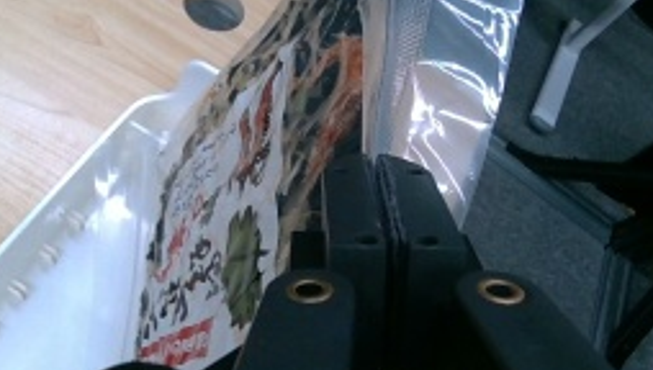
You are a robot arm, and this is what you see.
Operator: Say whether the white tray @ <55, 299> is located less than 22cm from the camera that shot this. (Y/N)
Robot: N
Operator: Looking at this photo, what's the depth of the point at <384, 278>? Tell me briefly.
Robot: It's 8.0cm away.
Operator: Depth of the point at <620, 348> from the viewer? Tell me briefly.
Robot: 118.5cm from the camera.
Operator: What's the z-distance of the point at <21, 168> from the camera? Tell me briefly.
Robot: Somewhere near 34.7cm.
